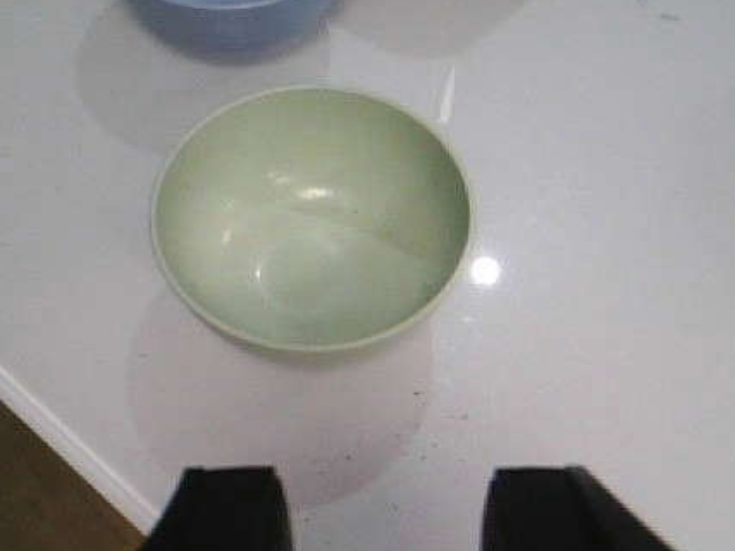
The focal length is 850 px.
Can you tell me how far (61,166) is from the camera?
0.430 meters

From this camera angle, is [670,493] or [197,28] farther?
[197,28]

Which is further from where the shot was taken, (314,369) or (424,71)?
(424,71)

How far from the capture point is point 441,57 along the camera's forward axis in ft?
1.575

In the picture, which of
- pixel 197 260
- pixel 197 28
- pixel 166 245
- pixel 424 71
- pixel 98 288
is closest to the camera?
pixel 166 245

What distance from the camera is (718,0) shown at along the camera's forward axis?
0.514 meters

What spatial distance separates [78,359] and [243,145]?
120 millimetres

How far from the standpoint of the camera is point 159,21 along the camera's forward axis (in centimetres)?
43.2

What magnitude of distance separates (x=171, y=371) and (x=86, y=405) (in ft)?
0.125

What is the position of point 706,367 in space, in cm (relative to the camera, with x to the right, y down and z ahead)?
(15.5, 4.2, 38.8)

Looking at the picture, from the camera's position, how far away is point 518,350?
38.7cm

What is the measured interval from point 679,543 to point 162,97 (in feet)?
1.087

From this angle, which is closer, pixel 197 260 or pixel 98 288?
pixel 197 260

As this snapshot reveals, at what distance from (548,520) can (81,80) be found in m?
0.423

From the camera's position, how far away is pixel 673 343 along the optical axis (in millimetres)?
393

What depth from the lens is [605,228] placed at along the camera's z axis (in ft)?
1.395

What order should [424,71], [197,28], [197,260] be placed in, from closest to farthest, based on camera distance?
1. [197,260]
2. [197,28]
3. [424,71]

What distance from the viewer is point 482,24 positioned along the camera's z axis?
0.495m

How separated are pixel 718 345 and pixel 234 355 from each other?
22.2cm

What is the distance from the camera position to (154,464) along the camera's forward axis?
1.161 ft

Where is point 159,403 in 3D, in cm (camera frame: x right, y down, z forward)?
(-9.1, 5.6, 36.7)

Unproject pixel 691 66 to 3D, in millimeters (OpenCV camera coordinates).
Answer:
(182, -118, 485)

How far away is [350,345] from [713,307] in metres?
0.191
